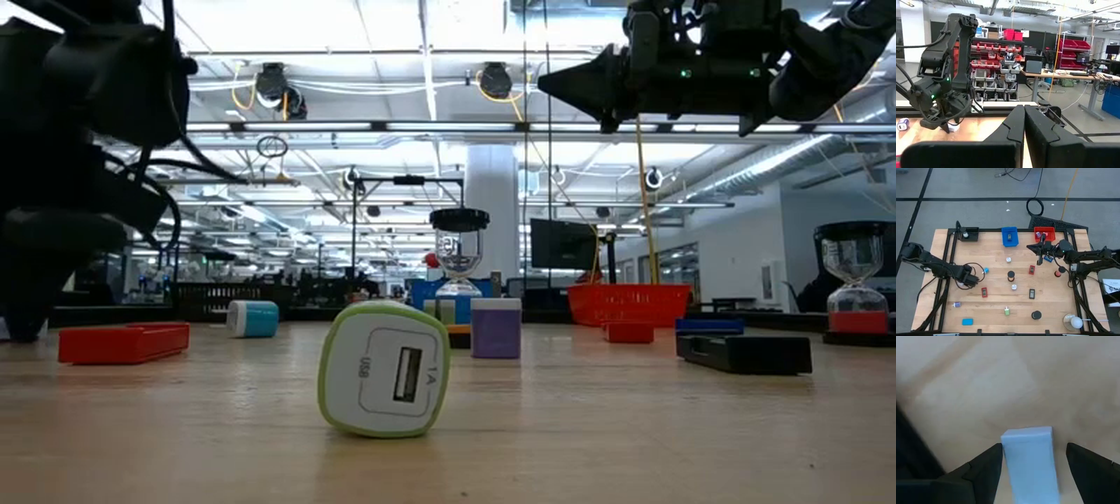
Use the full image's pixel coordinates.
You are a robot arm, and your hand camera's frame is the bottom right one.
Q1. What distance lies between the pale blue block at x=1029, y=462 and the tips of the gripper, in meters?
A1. 0.011 m

